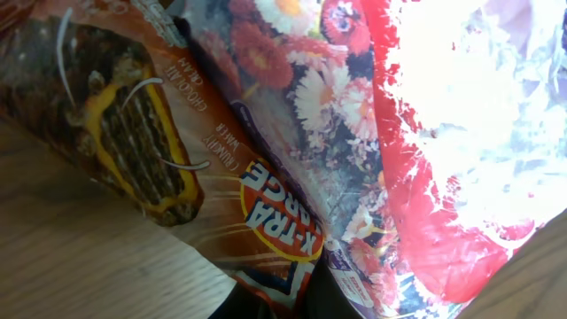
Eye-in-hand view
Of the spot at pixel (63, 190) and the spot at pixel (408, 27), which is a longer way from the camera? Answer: Depth comparison of the spot at pixel (63, 190) and the spot at pixel (408, 27): the farther is the spot at pixel (63, 190).
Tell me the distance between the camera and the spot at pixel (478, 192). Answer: From the viewpoint of this photo, the spot at pixel (478, 192) is 3.3 in away.
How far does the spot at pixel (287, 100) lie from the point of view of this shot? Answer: From the look of it, the spot at pixel (287, 100) is 2.6 in from the camera.
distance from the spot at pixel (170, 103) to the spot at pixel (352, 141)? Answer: distance from the spot at pixel (170, 103) to the spot at pixel (352, 141) is roughly 1.7 in
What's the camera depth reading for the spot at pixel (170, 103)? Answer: The spot at pixel (170, 103) appears at a camera distance of 2.5 in.
